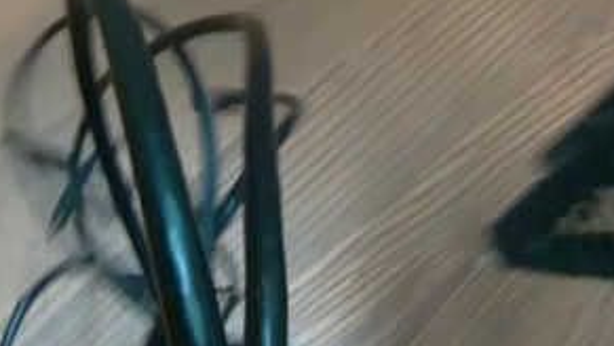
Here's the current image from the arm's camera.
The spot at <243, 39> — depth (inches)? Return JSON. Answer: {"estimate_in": 22.7}
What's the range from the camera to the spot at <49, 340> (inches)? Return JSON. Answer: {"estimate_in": 18.2}
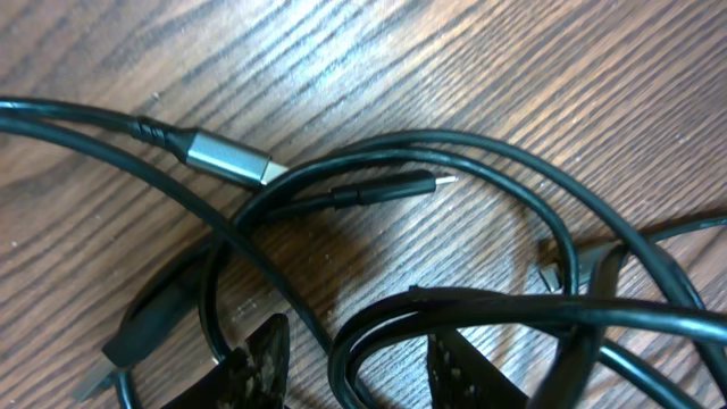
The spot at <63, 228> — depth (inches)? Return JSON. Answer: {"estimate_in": 4.1}
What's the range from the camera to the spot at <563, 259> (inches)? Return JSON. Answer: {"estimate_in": 4.6}
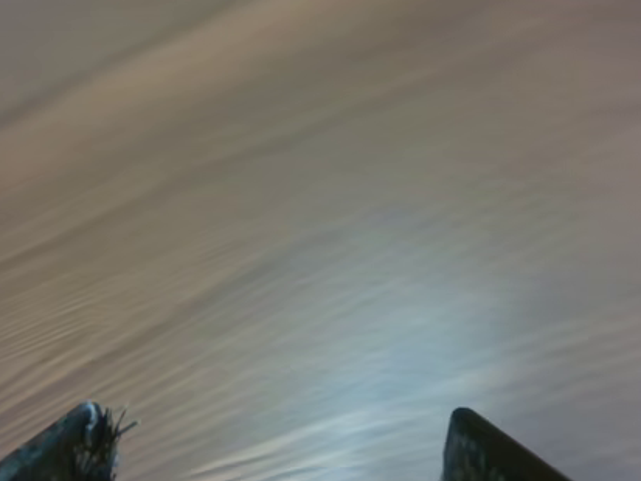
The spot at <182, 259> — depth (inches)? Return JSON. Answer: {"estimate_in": 14.9}
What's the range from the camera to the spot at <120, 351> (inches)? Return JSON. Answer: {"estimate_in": 14.2}
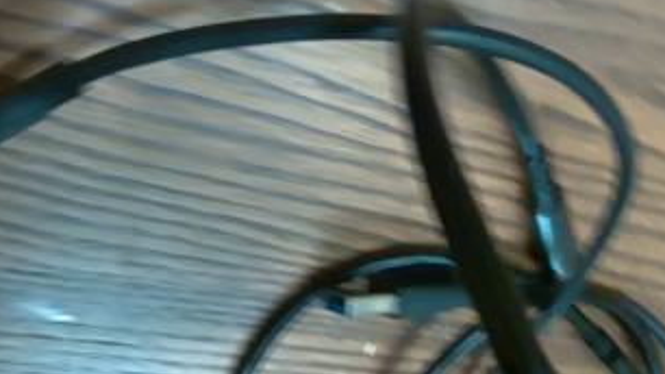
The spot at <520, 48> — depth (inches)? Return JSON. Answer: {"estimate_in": 6.2}
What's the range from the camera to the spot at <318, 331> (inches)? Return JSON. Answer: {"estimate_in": 7.0}
